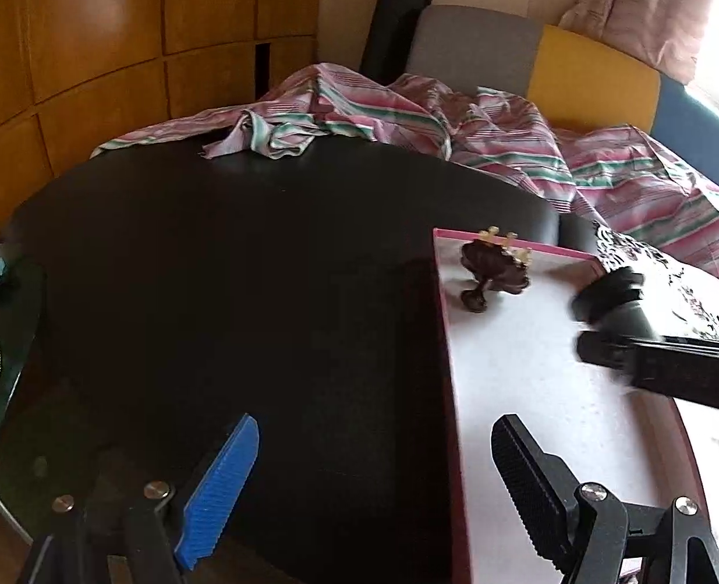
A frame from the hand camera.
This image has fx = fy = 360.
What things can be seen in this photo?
A dark surface, a shallow white box with a pink rim, a small dark brown ornament, striped pink and green cloth, wooden panels, a multicoloured backrest and black gripper parts, one with a blue pad.
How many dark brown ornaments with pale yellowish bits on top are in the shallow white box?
One
The pink-rimmed white box located at (528,378) from the spot at (508,318), distance, in cm? Round it. Spell it out.
six centimetres
Which sits in front relative to the camera, the pink-rimmed white box located at (528,378) or the dark round table located at (237,273)?
the pink-rimmed white box
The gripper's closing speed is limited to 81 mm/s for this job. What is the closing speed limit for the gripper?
81 mm/s
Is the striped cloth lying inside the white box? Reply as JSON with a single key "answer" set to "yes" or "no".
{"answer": "no"}
The small dark brown figurine located at (493,273): more than 20 centimetres from the lens or not? Write 1 for yes and 0 for no.
1
